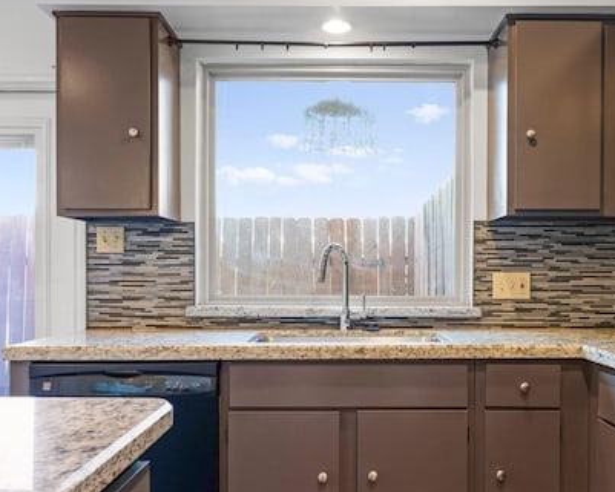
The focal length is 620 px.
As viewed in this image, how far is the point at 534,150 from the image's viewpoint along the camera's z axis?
2.24m

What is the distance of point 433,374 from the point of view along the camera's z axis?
1.94 metres

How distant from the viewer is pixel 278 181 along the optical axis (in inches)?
105

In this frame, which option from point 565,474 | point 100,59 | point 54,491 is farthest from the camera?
point 100,59

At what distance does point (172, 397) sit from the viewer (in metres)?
1.94

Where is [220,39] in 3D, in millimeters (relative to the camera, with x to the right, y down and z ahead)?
(-349, -830, 2556)

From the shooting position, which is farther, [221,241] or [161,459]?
[221,241]

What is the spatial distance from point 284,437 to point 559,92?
1.55 m

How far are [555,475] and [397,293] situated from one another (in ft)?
3.17

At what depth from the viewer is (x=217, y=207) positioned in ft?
8.73

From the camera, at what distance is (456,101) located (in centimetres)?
264

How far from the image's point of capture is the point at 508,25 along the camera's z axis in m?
2.29

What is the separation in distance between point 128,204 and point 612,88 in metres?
1.80

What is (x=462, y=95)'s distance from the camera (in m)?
2.62

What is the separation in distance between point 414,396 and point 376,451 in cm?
21

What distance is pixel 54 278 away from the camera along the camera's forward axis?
8.65ft

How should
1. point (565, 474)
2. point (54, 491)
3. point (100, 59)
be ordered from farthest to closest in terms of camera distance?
1. point (100, 59)
2. point (565, 474)
3. point (54, 491)

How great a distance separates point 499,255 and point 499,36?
2.80 feet

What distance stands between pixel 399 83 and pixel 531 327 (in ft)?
3.79

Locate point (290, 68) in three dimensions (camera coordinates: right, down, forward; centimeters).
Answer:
(-7, -74, 265)

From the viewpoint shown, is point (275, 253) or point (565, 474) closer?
point (565, 474)

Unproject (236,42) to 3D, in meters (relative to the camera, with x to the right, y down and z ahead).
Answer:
(-0.28, -0.82, 2.57)
